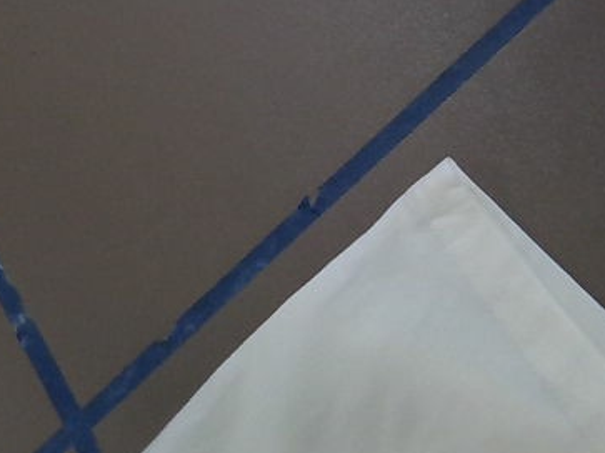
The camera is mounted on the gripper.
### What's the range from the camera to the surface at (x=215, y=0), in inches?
14.5 inches

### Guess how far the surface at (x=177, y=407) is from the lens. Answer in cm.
29.9 centimetres

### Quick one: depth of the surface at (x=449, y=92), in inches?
11.7 inches

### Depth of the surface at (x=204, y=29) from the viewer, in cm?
36.5 centimetres

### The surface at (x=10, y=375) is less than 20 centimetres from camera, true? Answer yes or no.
no

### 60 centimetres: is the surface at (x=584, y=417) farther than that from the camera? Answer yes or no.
no

